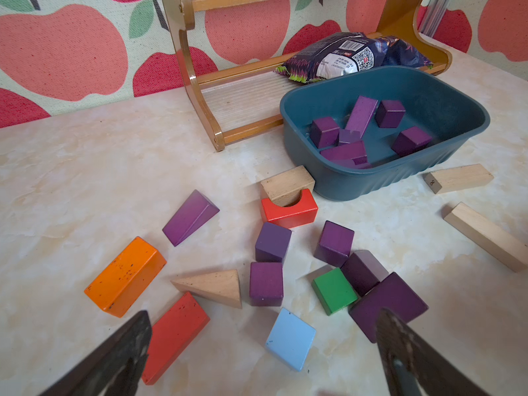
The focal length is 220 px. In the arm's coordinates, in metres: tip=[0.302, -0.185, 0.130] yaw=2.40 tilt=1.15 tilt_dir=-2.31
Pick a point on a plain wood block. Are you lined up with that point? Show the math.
Plain wood block: pixel (489, 237)
Spot straight below the gripper: (261, 351)
Error right in the picture ≈ 0.240 m
Error up in the picture ≈ 0.091 m
Picture right, in the arm's axes = (cos(yaw), sin(yaw)) = (cos(2.40), sin(2.40)) = (-0.737, 0.675)
Picture up, in the arm's axes = (-sin(yaw), cos(yaw)) = (-0.675, -0.737)
Move = error right × picture right + error up × picture up = 0.240 × (-0.737, 0.675) + 0.091 × (-0.675, -0.737) = (-0.238, 0.095) m
Target = tip + move = (0.302, -0.185) + (-0.238, 0.095) = (0.064, -0.090) m
Length of the move = √((-0.238)² + 0.095²) = 0.256 m
Lined up (within 0.02 m)? 0.256 ≥ 0.02, so no
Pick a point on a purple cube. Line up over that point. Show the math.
Purple cube: pixel (335, 240)
Spot straight below the gripper: (261, 351)
Error right in the picture ≈ 0.074 m
Error up in the picture ≈ 0.082 m
Picture right, in the arm's axes = (cos(yaw), sin(yaw)) = (cos(2.40), sin(2.40)) = (-0.737, 0.675)
Picture up, in the arm's axes = (-sin(yaw), cos(yaw)) = (-0.675, -0.737)
Move = error right × picture right + error up × picture up = 0.074 × (-0.737, 0.675) + 0.082 × (-0.675, -0.737) = (-0.110, -0.010) m
Target = tip + move = (0.302, -0.185) + (-0.110, -0.010) = (0.192, -0.195) m
Length of the move = √((-0.110)² + (-0.010)²) = 0.110 m
Lined up before the move (within 0.02 m)? 0.110 ≥ 0.02, so no
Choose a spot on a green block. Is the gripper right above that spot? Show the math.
Green block: pixel (333, 289)
Spot straight below the gripper: (261, 351)
Error right in the picture ≈ 0.067 m
Error up in the picture ≈ 0.044 m
Picture right, in the arm's axes = (cos(yaw), sin(yaw)) = (cos(2.40), sin(2.40)) = (-0.737, 0.675)
Picture up, in the arm's axes = (-sin(yaw), cos(yaw)) = (-0.675, -0.737)
Move = error right × picture right + error up × picture up = 0.067 × (-0.737, 0.675) + 0.044 × (-0.675, -0.737) = (-0.079, 0.013) m
Target = tip + move = (0.302, -0.185) + (-0.079, 0.013) = (0.223, -0.172) m
Length of the move = √((-0.079)² + 0.013²) = 0.080 m
Lined up (within 0.02 m)? 0.080 ≥ 0.02, so no
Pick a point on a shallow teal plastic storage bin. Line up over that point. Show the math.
Shallow teal plastic storage bin: pixel (441, 110)
Spot straight below the gripper: (261, 351)
Error right in the picture ≈ 0.258 m
Error up in the picture ≈ 0.262 m
Picture right, in the arm's axes = (cos(yaw), sin(yaw)) = (cos(2.40), sin(2.40)) = (-0.737, 0.675)
Picture up, in the arm's axes = (-sin(yaw), cos(yaw)) = (-0.675, -0.737)
Move = error right × picture right + error up × picture up = 0.258 × (-0.737, 0.675) + 0.262 × (-0.675, -0.737) = (-0.367, -0.019) m
Target = tip + move = (0.302, -0.185) + (-0.367, -0.019) = (-0.065, -0.204) m
Length of the move = √((-0.367)² + (-0.019)²) = 0.367 m
Lined up before the move (within 0.02 m)? 0.367 ≥ 0.02, so no
